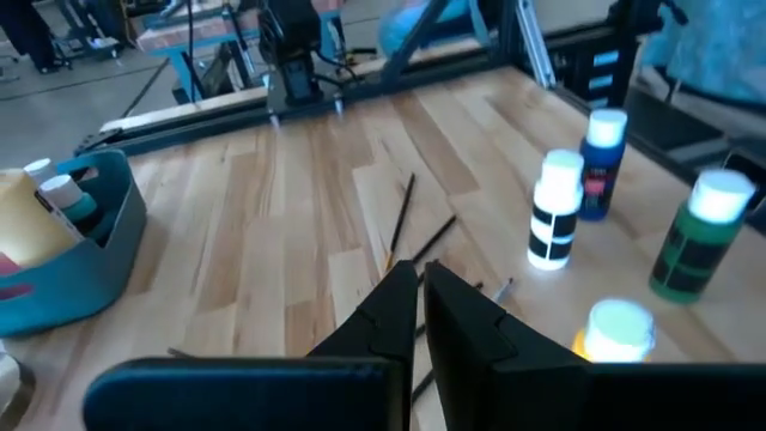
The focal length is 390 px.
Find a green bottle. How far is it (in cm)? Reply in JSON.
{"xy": [709, 220], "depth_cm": 23.7}
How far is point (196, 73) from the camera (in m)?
1.582
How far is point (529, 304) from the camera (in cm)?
30.3
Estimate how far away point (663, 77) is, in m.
2.071
